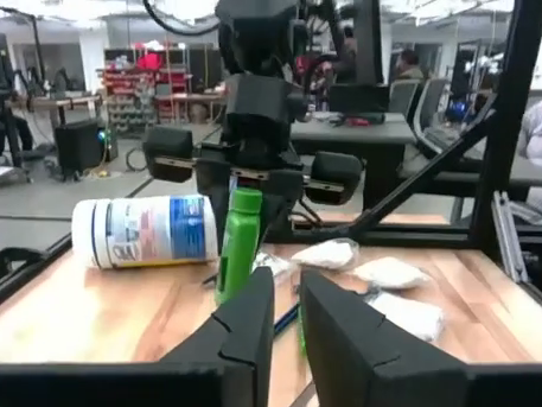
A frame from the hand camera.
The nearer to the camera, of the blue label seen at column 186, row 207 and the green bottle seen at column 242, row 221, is the green bottle.
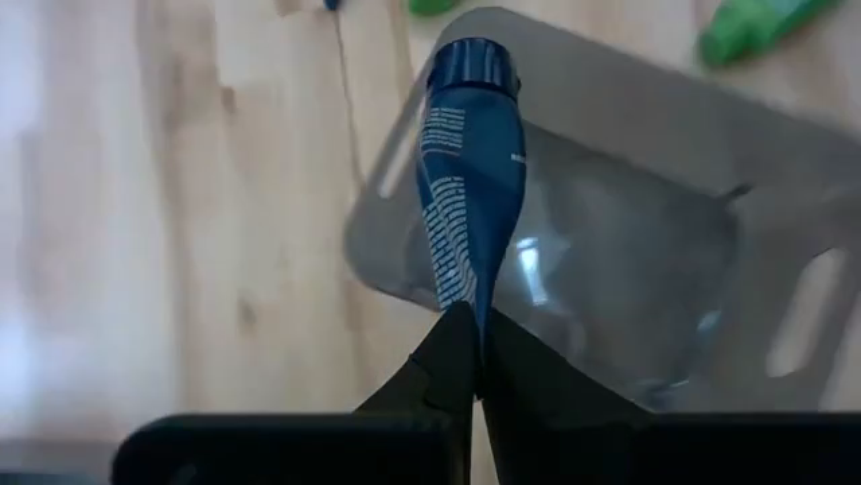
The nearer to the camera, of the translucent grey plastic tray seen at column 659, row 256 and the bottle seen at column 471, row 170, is the bottle.
